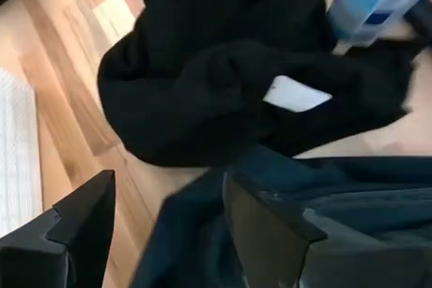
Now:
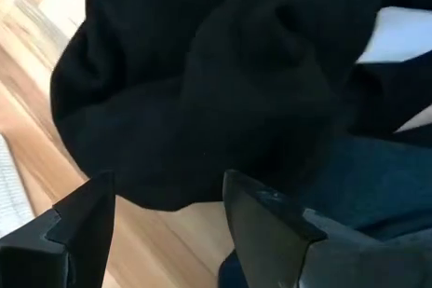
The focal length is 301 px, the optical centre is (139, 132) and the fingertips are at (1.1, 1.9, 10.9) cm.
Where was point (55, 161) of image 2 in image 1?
[68, 120]
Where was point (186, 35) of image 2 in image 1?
[184, 59]
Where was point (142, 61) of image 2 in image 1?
[157, 66]
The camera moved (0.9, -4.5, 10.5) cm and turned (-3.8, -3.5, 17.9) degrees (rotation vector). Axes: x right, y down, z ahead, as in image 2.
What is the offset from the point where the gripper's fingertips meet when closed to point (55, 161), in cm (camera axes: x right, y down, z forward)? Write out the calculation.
Same point in image 1: (68, 120)
Lens distortion: small
Corrected for the turn = (68, 120) rotated by (3.8, 3.5, -17.9) degrees = (83, 120)
Parallax in y = 120 − 161 = -41 px
Pixels from centre = 120 − 132 = -12 px
Depth = (focal length × move down − pixels from centre × move ahead) / parallax = (301 × (-4.5) − (-12) × 10.5) / (-41) = (-1354.5 − (-126)) / (-41) = -1228.5 / (-41) = 30.0 cm
Right of the camera = (x − centre x) × depth / focal length = (55 − 139) × 30.0 / 301 = -8.4 cm
Down from the camera = (y − centre y) × depth / focal length = (161 − 132) × 30.0 / 301 = 2.9 cm
From the fingertips = (right, down, depth) − fingertips = (-8.4, 2.9, 30.0) − (1.1, 1.9, 10.9) = (-9.5, 1.0, 19.1) cm
If I closed now, would that point be between the fingertips? no
